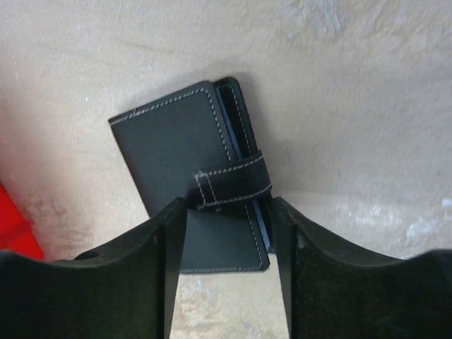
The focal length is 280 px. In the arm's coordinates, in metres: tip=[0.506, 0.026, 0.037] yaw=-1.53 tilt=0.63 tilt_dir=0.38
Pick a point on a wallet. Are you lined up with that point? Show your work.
Wallet: at (177, 148)
Going straight down, the gripper lands at: (228, 202)
Error right in the picture: about -0.029 m
Error up in the picture: about 0.028 m
Picture right, in the arm's axes = (cos(yaw), sin(yaw)) = (cos(-1.53), sin(-1.53)) = (0.041, -0.999)
Picture up, in the arm's axes = (-sin(yaw), cos(yaw)) = (0.999, 0.041)
Move = error right * picture right + error up * picture up = -0.029 * (0.041, -0.999) + 0.028 * (0.999, 0.041) = (0.027, 0.030) m
Goal = tip + move = (0.506, 0.026) + (0.027, 0.030) = (0.533, 0.056) m
Distance to move = sqrt(0.027^2 + 0.030^2) = 0.040 m
Lined up (within 0.02 m)? 0.040 >= 0.02, so no
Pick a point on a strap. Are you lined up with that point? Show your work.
Strap: at (233, 183)
Going straight down, the gripper lands at: (228, 202)
Error right in the picture: about 0.003 m
Error up in the picture: about 0.012 m
Picture right, in the arm's axes = (cos(yaw), sin(yaw)) = (cos(-1.53), sin(-1.53)) = (0.041, -0.999)
Picture up, in the arm's axes = (-sin(yaw), cos(yaw)) = (0.999, 0.041)
Move = error right * picture right + error up * picture up = 0.003 * (0.041, -0.999) + 0.012 * (0.999, 0.041) = (0.012, -0.003) m
Goal = tip + move = (0.506, 0.026) + (0.012, -0.003) = (0.518, 0.023) m
Distance to move = sqrt(0.012^2 + (-0.003)^2) = 0.012 m
Lined up (within 0.02 m)? 0.012 < 0.02, so yes
